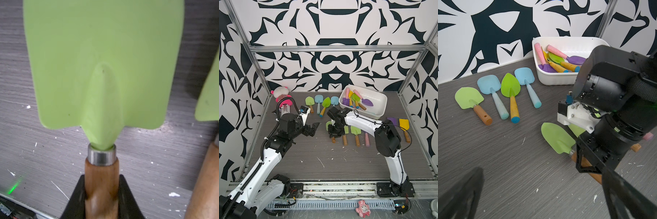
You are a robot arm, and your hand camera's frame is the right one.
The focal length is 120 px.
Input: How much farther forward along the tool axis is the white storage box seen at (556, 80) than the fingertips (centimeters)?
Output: 37.4 cm
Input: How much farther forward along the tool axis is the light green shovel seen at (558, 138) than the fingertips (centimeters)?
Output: 19.6 cm
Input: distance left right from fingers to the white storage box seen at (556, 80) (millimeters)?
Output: 62 mm to the right
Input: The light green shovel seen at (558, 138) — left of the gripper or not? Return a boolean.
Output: false
